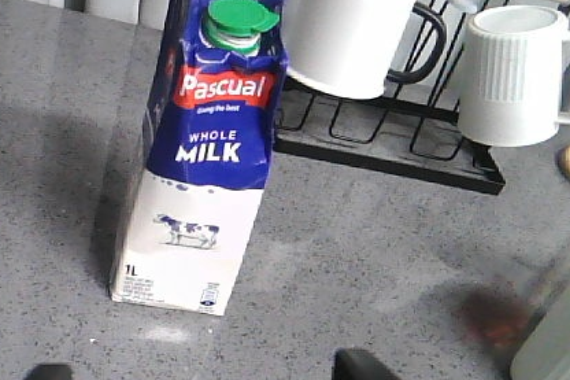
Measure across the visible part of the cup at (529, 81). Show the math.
True size ≈ 11.3 cm
Opposite edges: (520, 144), (540, 7)
Apparent size = √((540 - 520)² + (144 - 7)²) = 138 px
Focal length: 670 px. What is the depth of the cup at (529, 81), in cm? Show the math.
Depth = focal length · true size / apparent size = 670 · 11.3 / 138 = 54.9 cm
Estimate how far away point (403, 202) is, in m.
0.603
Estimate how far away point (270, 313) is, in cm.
45.5
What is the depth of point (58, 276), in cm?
43.0
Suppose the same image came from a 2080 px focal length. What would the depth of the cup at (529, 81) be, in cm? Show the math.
Depth = focal length · true size / apparent size = 2080 · 11.3 / 138 = 170.3 cm
